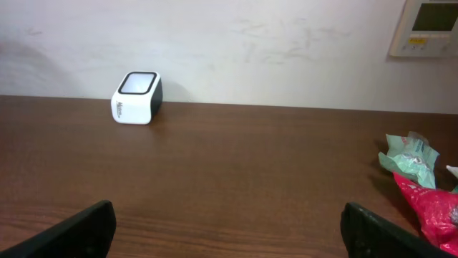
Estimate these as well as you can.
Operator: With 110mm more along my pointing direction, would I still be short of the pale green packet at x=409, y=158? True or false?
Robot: True.
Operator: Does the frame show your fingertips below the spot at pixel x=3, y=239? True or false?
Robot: False.
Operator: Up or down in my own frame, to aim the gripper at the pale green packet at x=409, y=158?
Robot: Move down.
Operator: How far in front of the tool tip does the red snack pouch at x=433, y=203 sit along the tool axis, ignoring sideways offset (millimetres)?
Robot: Something like 147mm.
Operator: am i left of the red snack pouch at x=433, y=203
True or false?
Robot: True.
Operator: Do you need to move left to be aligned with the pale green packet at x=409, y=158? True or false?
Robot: False.
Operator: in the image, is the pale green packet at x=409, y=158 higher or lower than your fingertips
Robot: The pale green packet at x=409, y=158 is higher in the image.
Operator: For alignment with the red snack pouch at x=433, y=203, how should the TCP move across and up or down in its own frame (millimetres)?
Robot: The gripper should go 250mm right and 128mm down.
